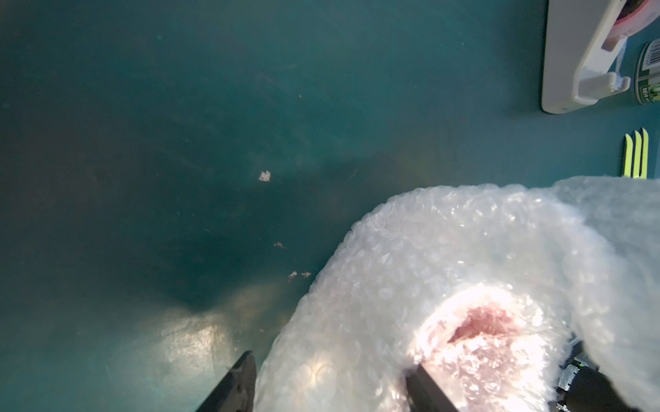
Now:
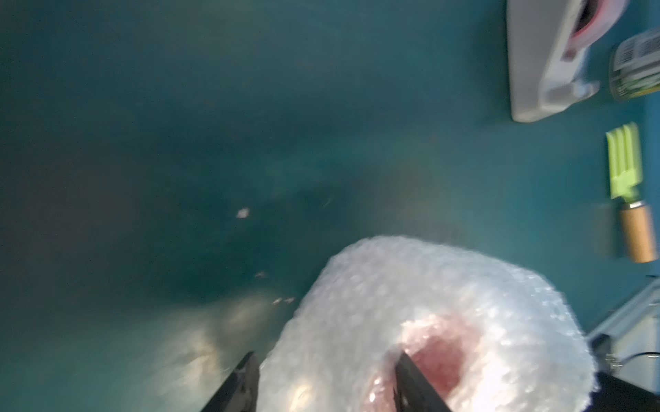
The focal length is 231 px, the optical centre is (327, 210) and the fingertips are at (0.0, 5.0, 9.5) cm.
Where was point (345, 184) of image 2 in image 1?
[370, 158]
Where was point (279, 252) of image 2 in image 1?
[299, 223]
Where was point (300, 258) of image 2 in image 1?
[319, 231]
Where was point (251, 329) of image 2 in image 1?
[264, 302]
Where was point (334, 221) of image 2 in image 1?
[356, 195]
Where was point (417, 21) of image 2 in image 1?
out of view
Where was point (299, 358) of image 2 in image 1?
[316, 333]
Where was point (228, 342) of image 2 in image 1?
[239, 315]
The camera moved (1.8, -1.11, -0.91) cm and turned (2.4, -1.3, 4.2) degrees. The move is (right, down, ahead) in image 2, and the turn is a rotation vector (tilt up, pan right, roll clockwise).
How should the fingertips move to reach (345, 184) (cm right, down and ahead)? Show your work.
Same point in image 1: (370, 158)
Lens distortion: small
Without the rotation = (370, 158) rotated by (-2.4, 1.3, -4.2) degrees = (371, 165)
Parallax in x = 371 - 345 = 26 px
Pixels from centre = 371 - 327 = 44 px
Depth = (focal length × move right - pixels from centre × move ahead) / parallax = (231 × 1.8 - 44 × (-0.91)) / 26 = (415.8 - (-40.04)) / 26 = 455.84 / 26 = 17.5 cm
Right of the camera ≈ 1.4 cm
Down from the camera ≈ -1.8 cm
From the fingertips = (right, down, depth) - fingertips = (1.4, -1.8, 17.5) - (0.0, 5.0, 9.5) = (1.4, -6.8, 8.0) cm
Between the fingers? no
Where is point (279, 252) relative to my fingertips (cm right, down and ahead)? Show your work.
Same point in image 1: (299, 223)
Lens distortion: small
Without the rotation = (299, 223) rotated by (-2.4, 1.3, -4.2) degrees = (306, 235)
Parallax in x = 306 - 279 = 27 px
Pixels from centre = 306 - 327 = -21 px
Depth = (focal length × move right - pixels from centre × move ahead) / parallax = (231 × 1.8 - (-21) × (-0.91)) / 27 = (415.8 - 19.11) / 27 = 396.69 / 27 = 14.7 cm
Right of the camera ≈ -3.0 cm
Down from the camera ≈ 2.5 cm
From the fingertips = (right, down, depth) - fingertips = (-3.0, 2.5, 14.7) - (0.0, 5.0, 9.5) = (-3.0, -2.5, 5.2) cm
Between the fingers? no
